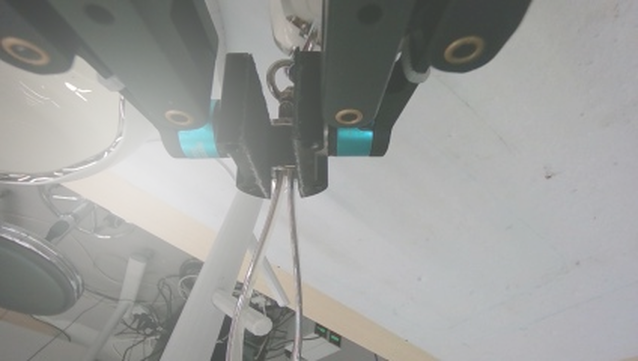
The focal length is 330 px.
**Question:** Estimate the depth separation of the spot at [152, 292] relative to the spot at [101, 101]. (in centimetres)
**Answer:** ~148.6 cm

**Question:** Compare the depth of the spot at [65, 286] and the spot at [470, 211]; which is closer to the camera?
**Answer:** the spot at [470, 211]

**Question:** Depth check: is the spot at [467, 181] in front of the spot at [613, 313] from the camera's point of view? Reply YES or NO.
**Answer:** YES

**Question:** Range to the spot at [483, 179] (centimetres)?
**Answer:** ~26.3 cm

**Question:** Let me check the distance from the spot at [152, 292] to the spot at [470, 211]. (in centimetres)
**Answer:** ~176.8 cm

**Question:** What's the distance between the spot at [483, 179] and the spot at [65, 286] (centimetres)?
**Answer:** ~97.6 cm

